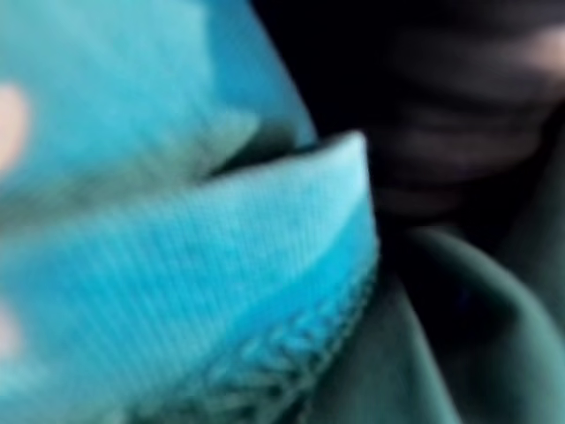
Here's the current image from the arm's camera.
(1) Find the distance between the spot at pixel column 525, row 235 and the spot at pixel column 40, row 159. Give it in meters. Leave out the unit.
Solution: 0.110
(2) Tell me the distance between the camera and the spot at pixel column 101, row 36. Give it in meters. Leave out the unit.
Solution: 0.037
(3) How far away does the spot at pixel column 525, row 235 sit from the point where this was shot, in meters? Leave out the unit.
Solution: 0.079
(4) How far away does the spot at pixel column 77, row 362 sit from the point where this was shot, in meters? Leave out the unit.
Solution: 0.032
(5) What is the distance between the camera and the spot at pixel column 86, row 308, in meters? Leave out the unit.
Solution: 0.032
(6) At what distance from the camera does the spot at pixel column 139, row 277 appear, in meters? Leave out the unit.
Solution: 0.035
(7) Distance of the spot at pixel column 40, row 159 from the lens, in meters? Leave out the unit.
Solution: 0.035
